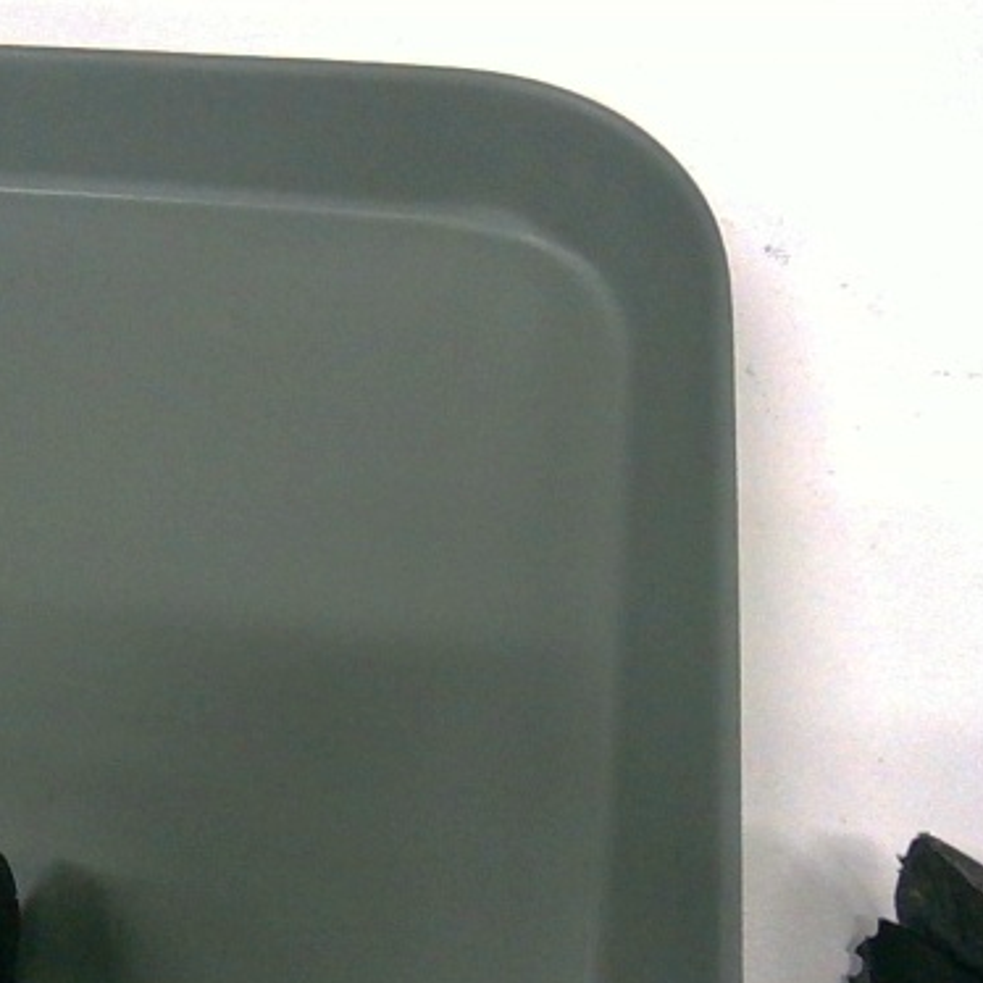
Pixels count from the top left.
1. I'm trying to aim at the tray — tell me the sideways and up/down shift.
left: 31 mm, then up: 26 mm
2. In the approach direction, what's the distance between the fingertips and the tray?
41 mm
